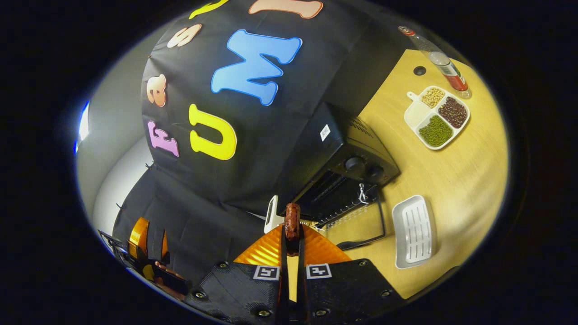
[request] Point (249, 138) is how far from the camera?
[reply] 63.3 centimetres, roughly.
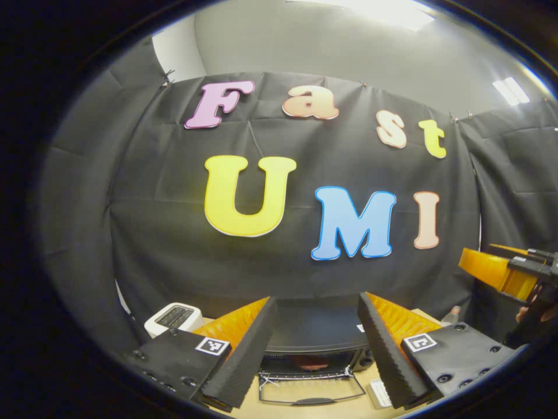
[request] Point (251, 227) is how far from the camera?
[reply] 65.6 centimetres, roughly.
